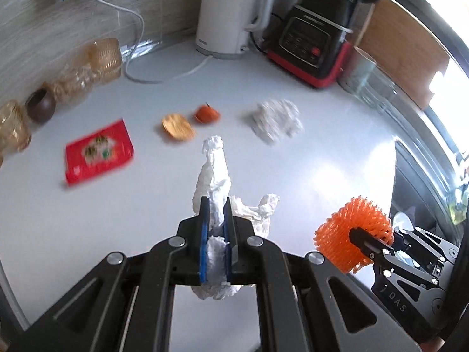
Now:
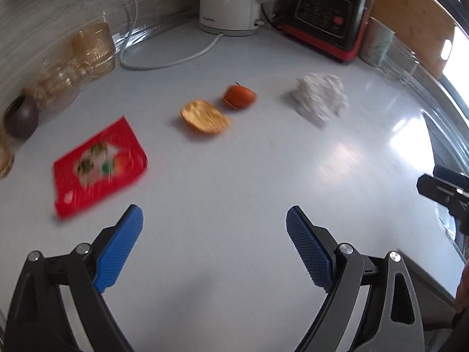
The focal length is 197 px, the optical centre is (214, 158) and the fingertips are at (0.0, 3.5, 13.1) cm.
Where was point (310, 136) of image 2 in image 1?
[258, 151]
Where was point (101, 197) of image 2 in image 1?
[99, 174]
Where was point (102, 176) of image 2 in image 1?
[102, 160]
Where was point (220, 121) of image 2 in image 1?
[188, 131]
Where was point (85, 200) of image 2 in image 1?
[88, 174]
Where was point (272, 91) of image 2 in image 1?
[236, 112]
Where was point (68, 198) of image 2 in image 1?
[77, 171]
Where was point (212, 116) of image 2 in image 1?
[184, 127]
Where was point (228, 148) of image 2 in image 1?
[190, 153]
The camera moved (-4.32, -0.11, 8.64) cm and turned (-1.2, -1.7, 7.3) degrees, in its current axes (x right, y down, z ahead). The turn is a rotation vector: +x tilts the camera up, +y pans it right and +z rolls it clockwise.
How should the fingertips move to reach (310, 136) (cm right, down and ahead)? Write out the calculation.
In image 1: (258, 151)
Lens distortion: too large to triangulate
Estimated depth ≈ 22.2 cm
Right of the camera ≈ 11.9 cm
Down from the camera ≈ -2.7 cm
From the fingertips = (right, down, depth) − fingertips = (11.9, -2.7, 22.2) − (0.0, 3.5, 13.1) = (11.9, -6.2, 9.1) cm
Would closing now pinch that exact spot? no
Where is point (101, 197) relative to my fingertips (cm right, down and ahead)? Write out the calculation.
In image 1: (99, 174)
Lens distortion: large, but it mostly cancels out here
Without the rotation = (99, 174) rotated by (1.2, 1.7, -7.3) degrees = (110, 183)
Parallax in y = 183 − 197 = -14 px
Pixels from centre = 183 − 158 = 25 px
Depth = (focal length × move down − pixels from centre × move ahead) / parallax = (197 × (-0.11) − 25 × 8.64) / (-14) = (-21.67 − 216) / (-14) = -237.67 / (-14) = 17.0 cm
Right of the camera ≈ -11.3 cm
Down from the camera ≈ 3.9 cm
From the fingertips = (right, down, depth) − fingertips = (-11.3, 3.9, 17.0) − (0.0, 3.5, 13.1) = (-11.3, 0.4, 3.9) cm
Would closing now pinch that exact spot? no
